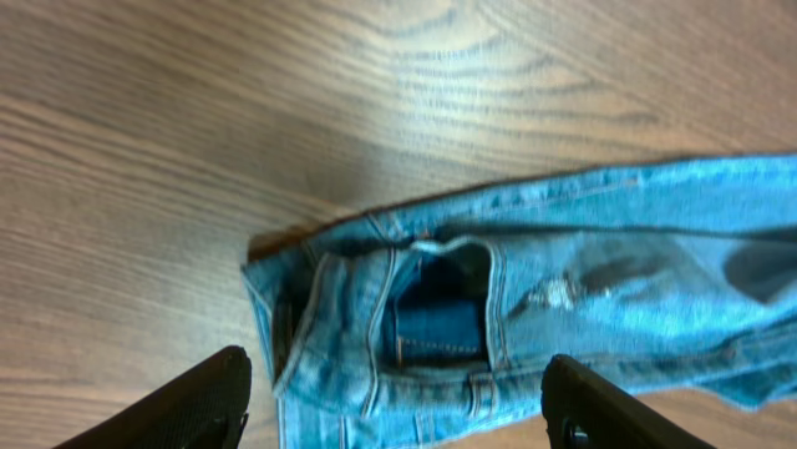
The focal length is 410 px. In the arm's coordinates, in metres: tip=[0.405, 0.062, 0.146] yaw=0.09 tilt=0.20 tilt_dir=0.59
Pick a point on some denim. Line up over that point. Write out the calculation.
Denim: at (618, 266)
Going straight down, the gripper lands at: (354, 190)
Offset right in the picture ≈ 0.180 m
Offset up in the picture ≈ -0.059 m
Picture right, in the arm's axes = (cos(yaw), sin(yaw)) = (cos(0.09), sin(0.09)) = (0.996, 0.090)
Picture up, in the arm's axes = (-sin(yaw), cos(yaw)) = (-0.090, 0.996)
Move = offset right · picture right + offset up · picture up = 0.180 · (0.996, 0.090) + (-0.059) · (-0.090, 0.996) = (0.185, -0.043) m
New position = tip + move = (0.405, 0.062) + (0.185, -0.043) = (0.590, 0.019) m
Distance to move = √(0.185² + (-0.043)²) = 0.190 m
Lined up before moving (within 0.02 m)? 0.190 ≥ 0.02, so no
